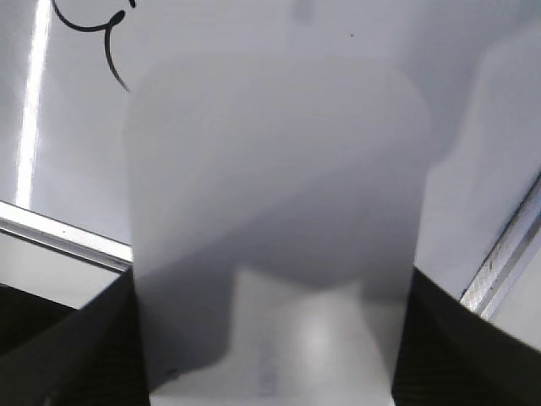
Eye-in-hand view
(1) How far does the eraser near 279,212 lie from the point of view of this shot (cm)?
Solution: approximately 9 centimetres
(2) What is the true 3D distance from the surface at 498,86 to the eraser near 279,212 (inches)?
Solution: approximately 6 inches
